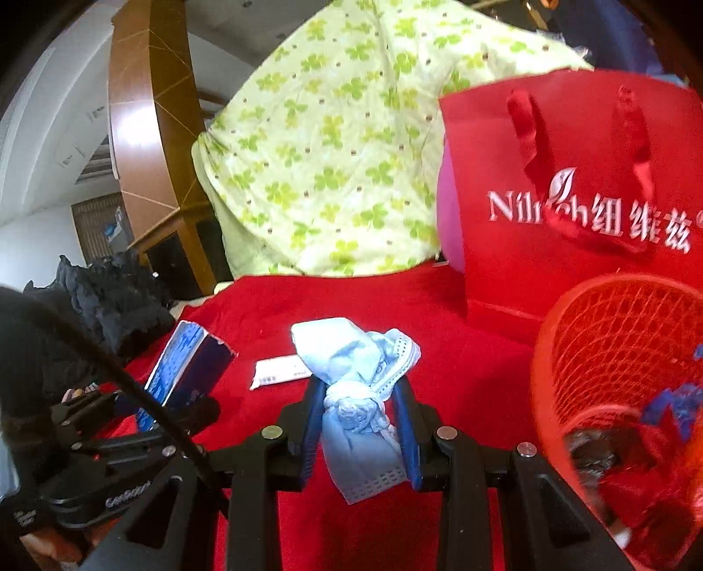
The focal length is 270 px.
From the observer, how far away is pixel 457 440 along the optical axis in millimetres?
71

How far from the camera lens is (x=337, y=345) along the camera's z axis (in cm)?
11.3

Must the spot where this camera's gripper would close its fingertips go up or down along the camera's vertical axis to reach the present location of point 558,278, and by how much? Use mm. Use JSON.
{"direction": "up", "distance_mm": 72}

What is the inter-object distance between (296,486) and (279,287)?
691mm

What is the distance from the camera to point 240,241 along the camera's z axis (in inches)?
41.59

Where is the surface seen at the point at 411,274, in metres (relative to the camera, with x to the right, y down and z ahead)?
(0.141, -0.089, 0.675)

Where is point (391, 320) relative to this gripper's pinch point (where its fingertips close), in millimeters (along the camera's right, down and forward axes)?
(60, -17, 339)

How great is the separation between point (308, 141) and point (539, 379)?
104.6 cm

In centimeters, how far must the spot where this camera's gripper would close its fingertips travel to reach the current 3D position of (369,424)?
3.1

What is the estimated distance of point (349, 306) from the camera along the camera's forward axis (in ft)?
1.90

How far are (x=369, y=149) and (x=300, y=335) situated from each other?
0.94m

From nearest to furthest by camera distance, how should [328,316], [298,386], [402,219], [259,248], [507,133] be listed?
[507,133]
[298,386]
[328,316]
[402,219]
[259,248]

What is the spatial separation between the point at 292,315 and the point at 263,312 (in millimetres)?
96

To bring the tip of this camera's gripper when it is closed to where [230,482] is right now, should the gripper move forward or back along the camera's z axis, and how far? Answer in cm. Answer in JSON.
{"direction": "back", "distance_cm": 6.6}

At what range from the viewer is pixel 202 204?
0.96m

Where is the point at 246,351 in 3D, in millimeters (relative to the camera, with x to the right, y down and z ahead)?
(-236, 90, 544)

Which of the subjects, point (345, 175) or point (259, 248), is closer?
point (345, 175)

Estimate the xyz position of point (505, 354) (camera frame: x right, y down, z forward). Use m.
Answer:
(0.190, 0.057, 0.306)

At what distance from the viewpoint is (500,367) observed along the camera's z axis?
0.29 meters

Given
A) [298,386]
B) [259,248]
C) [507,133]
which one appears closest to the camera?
[507,133]

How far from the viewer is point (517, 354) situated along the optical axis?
0.30m

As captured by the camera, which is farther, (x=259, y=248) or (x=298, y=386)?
(x=259, y=248)

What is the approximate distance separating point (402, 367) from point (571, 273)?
25.3 centimetres

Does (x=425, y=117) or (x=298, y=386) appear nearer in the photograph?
(x=298, y=386)

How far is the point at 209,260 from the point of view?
100.8cm

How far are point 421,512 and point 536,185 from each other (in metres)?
0.33

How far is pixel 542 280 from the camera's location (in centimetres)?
26.0
